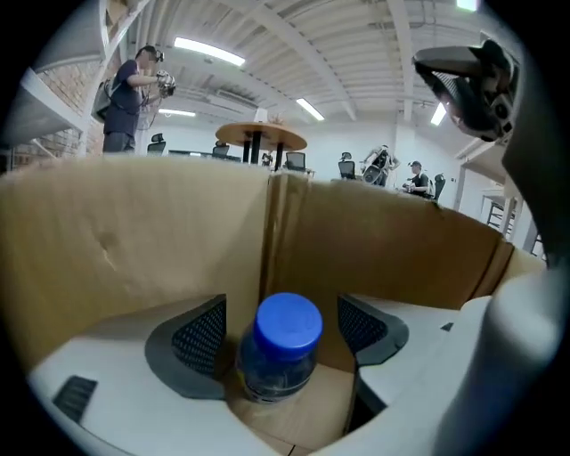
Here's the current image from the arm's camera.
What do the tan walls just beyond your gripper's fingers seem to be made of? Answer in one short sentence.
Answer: They seem to be made of cardboard.
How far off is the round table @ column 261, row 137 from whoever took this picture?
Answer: Its depth is about 3.8 feet.
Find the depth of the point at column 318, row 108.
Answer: Roughly 11.2 feet from the viewpoint.
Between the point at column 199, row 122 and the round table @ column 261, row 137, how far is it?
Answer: Best guess: 16.2 feet.
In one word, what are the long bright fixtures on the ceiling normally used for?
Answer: Lighting
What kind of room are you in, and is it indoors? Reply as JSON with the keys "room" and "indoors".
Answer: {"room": "large open workspace", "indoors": true}
